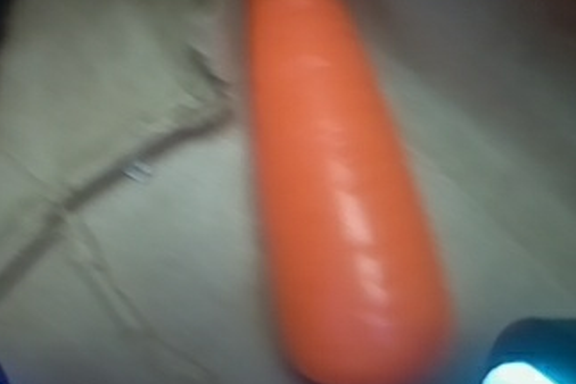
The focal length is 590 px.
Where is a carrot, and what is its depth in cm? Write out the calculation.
Position in the image: (350, 254)
Opposite edges: (255, 151), (393, 124)
Span in the image = sqrt((393 - 255)^2 + (151 - 124)^2) = 141 px
Real span: about 2.4 cm
Depth = focal length * real span / span in the image = 590 * 2.4 / 141 = 10.0 cm
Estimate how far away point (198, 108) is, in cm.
11.3
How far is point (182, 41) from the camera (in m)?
0.114
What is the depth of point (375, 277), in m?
0.093
